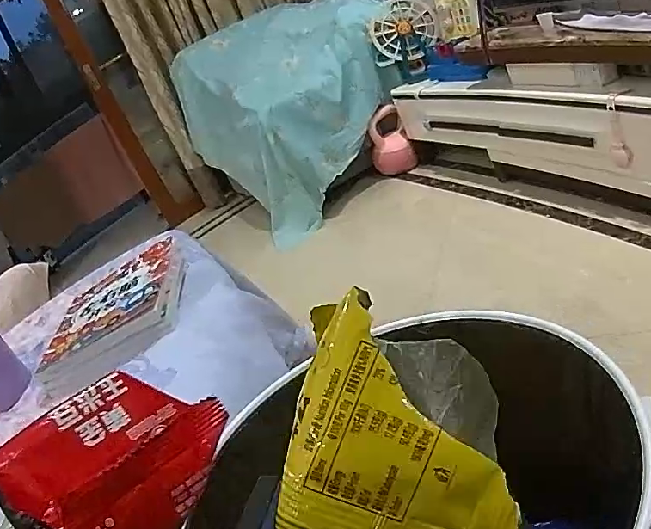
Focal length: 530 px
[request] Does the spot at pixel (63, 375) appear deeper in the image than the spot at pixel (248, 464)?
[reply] yes
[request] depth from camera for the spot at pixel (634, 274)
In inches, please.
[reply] 37.9 inches
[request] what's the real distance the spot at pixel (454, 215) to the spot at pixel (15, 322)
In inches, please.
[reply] 63.0 inches
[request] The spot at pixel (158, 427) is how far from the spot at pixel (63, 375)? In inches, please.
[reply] 15.5 inches
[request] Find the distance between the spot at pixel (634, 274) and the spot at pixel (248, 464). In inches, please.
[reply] 38.8 inches
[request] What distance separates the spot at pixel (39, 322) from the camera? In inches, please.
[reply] 28.7 inches
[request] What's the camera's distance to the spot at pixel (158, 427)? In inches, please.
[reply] 5.5 inches
